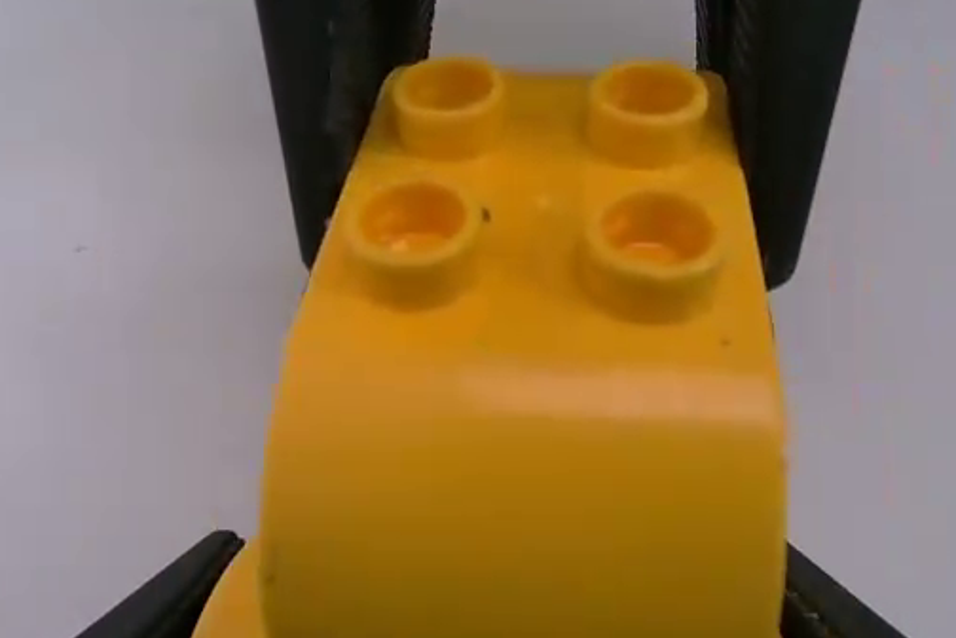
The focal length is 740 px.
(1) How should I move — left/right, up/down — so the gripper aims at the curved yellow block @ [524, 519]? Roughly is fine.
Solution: 0.00 m to the right, then 0.04 m up
